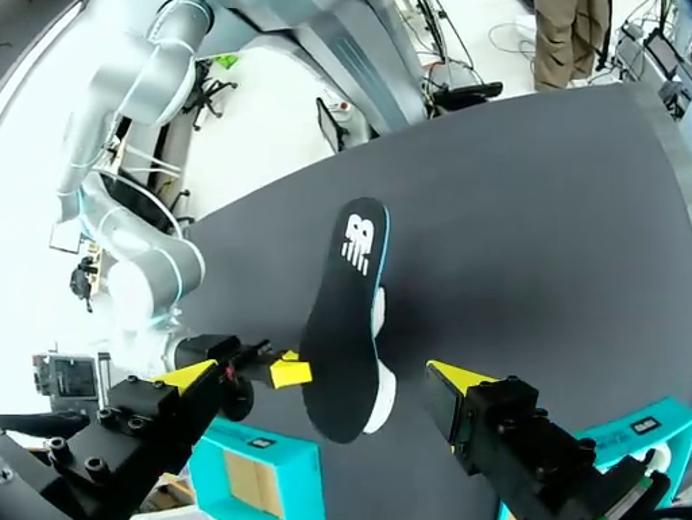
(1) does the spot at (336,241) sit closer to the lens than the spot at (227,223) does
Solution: Yep.
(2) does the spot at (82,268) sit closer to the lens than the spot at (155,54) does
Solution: Nope.
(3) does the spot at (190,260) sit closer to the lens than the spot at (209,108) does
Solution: Yep.
